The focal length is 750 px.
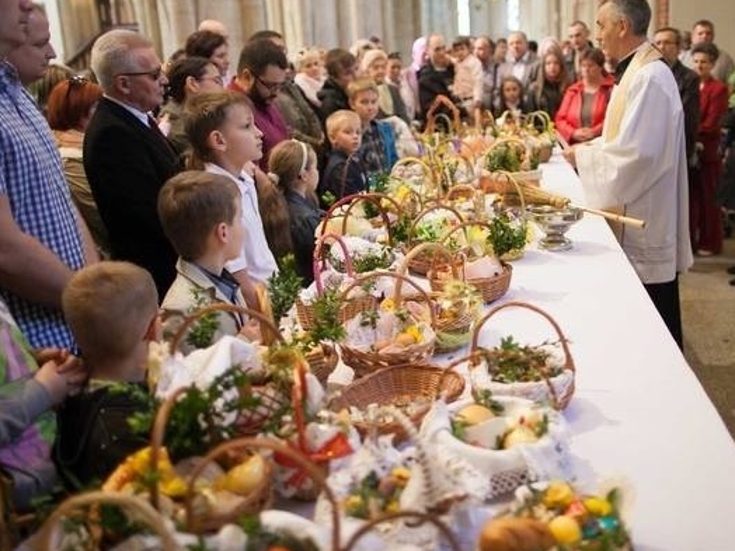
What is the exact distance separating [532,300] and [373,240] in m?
0.95

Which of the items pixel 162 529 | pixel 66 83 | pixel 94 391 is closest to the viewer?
pixel 162 529

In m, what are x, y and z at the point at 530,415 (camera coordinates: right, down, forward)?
(0.37, 0.32, 1.67)

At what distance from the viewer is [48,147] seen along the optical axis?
2440 mm

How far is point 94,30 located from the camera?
61.9ft

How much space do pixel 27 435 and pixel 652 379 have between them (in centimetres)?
162

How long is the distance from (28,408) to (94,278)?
1.09 feet

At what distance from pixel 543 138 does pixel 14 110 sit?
4.10 m

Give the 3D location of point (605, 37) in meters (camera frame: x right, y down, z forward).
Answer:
(1.24, -1.25, 3.78)

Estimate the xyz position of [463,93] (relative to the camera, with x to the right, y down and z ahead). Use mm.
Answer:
(1326, -2509, 10135)

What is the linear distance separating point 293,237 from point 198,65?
984 mm

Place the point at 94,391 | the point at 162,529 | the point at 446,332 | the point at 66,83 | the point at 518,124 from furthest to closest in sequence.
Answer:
1. the point at 518,124
2. the point at 66,83
3. the point at 446,332
4. the point at 94,391
5. the point at 162,529

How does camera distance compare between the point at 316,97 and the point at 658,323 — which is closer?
the point at 658,323

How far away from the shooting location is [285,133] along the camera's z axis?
181 inches

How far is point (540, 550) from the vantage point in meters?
1.30

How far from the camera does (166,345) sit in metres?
1.73

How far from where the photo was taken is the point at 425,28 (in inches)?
1264

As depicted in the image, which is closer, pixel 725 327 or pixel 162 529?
pixel 162 529

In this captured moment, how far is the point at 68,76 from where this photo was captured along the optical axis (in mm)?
3807

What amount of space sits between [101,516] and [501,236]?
7.01 feet

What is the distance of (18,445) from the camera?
5.45ft

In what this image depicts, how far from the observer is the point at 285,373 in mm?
1748

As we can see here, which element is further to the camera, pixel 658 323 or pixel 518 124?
pixel 518 124
